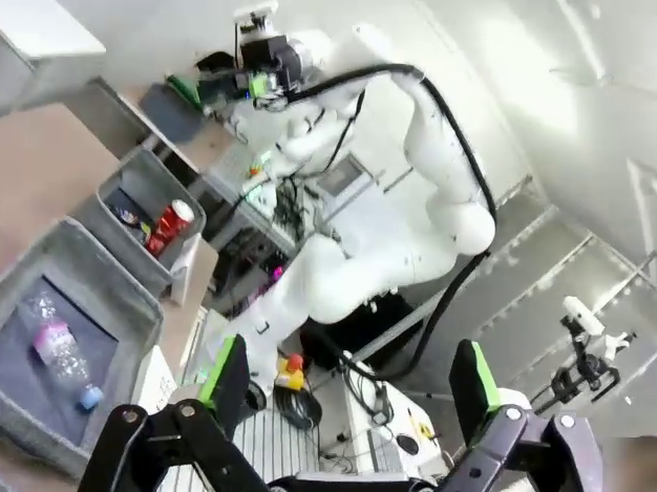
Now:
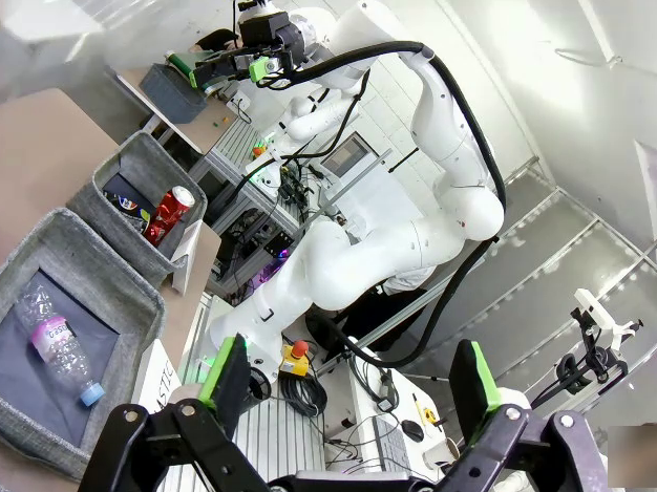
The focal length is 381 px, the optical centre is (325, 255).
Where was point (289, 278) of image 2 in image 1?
[285, 291]
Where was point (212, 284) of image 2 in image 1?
[208, 301]
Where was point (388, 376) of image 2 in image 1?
[383, 390]
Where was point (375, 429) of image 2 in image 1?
[369, 442]
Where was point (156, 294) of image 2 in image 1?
[156, 303]
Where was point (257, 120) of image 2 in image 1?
[254, 141]
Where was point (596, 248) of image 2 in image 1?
[590, 264]
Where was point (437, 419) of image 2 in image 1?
[432, 433]
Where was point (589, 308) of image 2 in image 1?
[577, 316]
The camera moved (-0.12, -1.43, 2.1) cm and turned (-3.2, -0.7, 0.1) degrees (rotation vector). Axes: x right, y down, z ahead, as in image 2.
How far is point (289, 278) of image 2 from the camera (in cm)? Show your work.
In image 1: (285, 291)
Lens distortion: small
Corrected for the turn = (285, 291) rotated by (3.2, 0.7, -0.1) degrees = (290, 270)
Disparity in y = 270 − 278 = -8 px, too small to triangulate
Depth by eye ≈ 82.0 cm
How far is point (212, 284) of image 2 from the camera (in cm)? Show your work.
In image 1: (208, 301)
Lens distortion: small
Corrected for the turn = (208, 301) rotated by (3.2, 0.7, -0.1) degrees = (214, 280)
Disparity in y = 280 − 284 = -4 px, too small to triangulate
Depth by eye ≈ 212.0 cm
